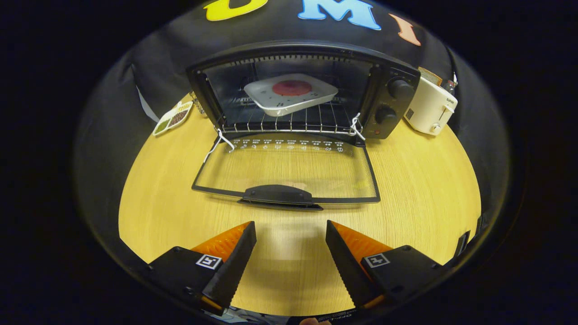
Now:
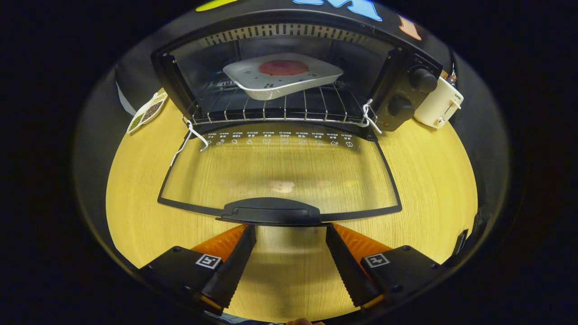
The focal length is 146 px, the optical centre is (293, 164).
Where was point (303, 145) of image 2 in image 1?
[305, 150]
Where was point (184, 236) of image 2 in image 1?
[202, 220]
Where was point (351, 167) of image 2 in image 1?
[345, 169]
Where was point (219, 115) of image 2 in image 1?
[243, 126]
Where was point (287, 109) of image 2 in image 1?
[293, 123]
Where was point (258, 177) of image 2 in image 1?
[270, 174]
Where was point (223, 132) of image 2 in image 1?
[245, 139]
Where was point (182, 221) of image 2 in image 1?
[202, 208]
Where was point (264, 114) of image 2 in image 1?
[276, 127]
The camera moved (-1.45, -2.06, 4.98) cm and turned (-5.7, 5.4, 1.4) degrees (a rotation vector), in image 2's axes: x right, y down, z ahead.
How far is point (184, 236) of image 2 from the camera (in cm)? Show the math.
Same point in image 1: (202, 220)
Lens distortion: too large to triangulate
Estimated depth ≈ 12.3 cm
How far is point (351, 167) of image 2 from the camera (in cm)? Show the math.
Same point in image 1: (345, 169)
Lens distortion: small
Corrected for the turn = (345, 169) rotated by (5.7, -5.4, -1.4) degrees = (330, 153)
Parallax in x = 330 − 351 = -21 px
Pixels from centre = 330 − 293 = 37 px
Depth = (focal length × move right − pixels from centre × move ahead) / parallax = (146 × (-1.45) − 37 × 4.98) / (-21) = (-211.7 − 184.26) / (-21) = -395.96 / (-21) = 18.9 cm
